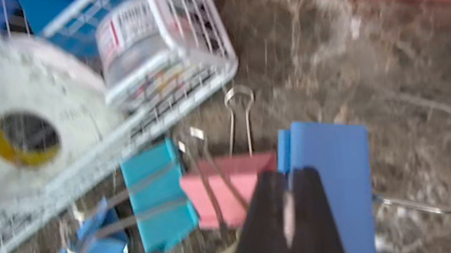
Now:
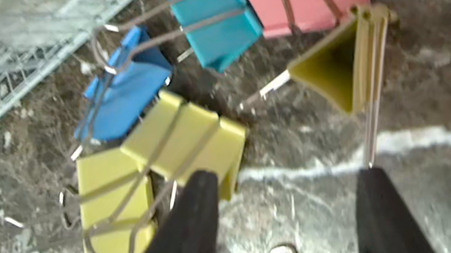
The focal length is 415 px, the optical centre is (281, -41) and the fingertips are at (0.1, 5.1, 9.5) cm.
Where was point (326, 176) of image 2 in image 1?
out of view
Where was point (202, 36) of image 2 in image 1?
[149, 224]
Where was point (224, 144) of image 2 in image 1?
out of view
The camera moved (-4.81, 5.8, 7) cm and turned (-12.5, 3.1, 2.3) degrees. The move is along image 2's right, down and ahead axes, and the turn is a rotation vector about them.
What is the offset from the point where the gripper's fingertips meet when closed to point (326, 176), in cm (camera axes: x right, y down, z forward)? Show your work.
Same point in image 1: out of view, so can't triangulate
Depth ≈ 18.1 cm
Right of the camera ≈ 2.0 cm
Down from the camera ≈ 8.9 cm
From the fingertips = (right, down, depth) - fingertips = (2.0, 8.9, 18.1) - (0.1, 5.1, 9.5) = (1.9, 3.8, 8.6) cm
Would the fingertips close on that exact spot? no
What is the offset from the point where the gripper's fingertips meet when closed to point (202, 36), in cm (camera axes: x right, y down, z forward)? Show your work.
Same point in image 1: (149, 224)
Lens distortion: small, but non-square pixels can throw off triangulation
Depth ≈ 18.8 cm
Right of the camera ≈ -3.6 cm
Down from the camera ≈ 3.3 cm
From the fingertips = (right, down, depth) - fingertips = (-3.6, 3.3, 18.8) - (0.1, 5.1, 9.5) = (-3.7, -1.8, 9.3) cm
Would the fingertips close on that exact spot? no
